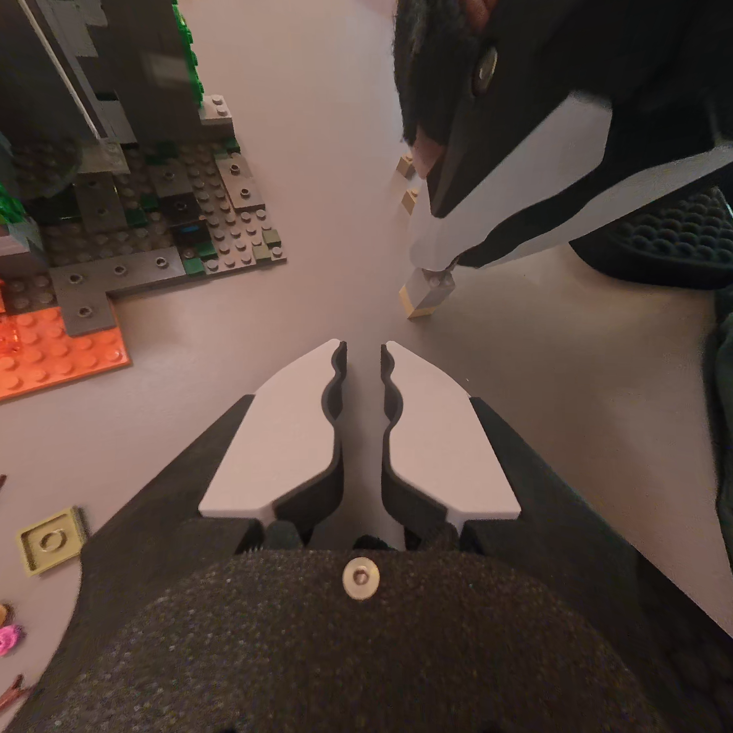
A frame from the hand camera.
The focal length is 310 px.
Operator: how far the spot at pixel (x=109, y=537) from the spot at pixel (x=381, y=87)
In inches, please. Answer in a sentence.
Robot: The Euclidean distance from the spot at pixel (x=109, y=537) to the spot at pixel (x=381, y=87) measures 12.3 in.
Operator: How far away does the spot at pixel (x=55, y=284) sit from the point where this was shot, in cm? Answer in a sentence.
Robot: From the viewpoint of this photo, the spot at pixel (x=55, y=284) is 12.6 cm away.
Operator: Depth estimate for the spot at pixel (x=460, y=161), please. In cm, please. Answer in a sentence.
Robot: The spot at pixel (x=460, y=161) lies at roughly 6.9 cm from the camera.
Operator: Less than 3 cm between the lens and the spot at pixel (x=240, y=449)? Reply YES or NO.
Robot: NO
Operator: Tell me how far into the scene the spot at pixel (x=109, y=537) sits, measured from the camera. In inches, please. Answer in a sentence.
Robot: Measured from the camera, the spot at pixel (x=109, y=537) is 4.2 in away.
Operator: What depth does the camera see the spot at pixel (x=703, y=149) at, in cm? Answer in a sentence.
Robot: From the viewpoint of this photo, the spot at pixel (x=703, y=149) is 7.5 cm away.
